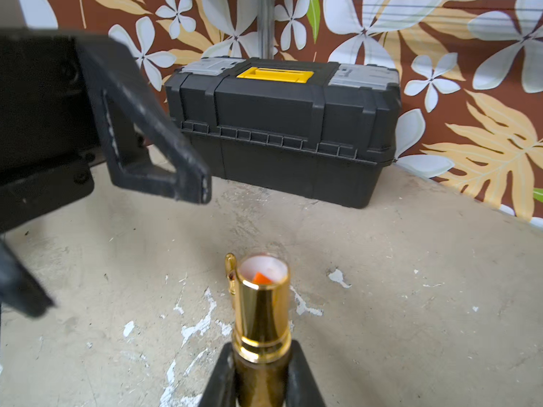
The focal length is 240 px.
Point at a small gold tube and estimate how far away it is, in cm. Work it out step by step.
Pixel: (262, 337)
Opposite edges: (232, 342), (291, 338)
Size in the image = √((291 − 232)² + (342 − 338)²) = 59 px
Real size ≈ 1.9 cm
Distance from the camera = focal length × real size / size in the image = 240 × 1.9 / 59 = 7.7 cm
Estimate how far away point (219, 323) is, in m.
0.296
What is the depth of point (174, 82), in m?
0.432
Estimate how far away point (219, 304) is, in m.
0.314
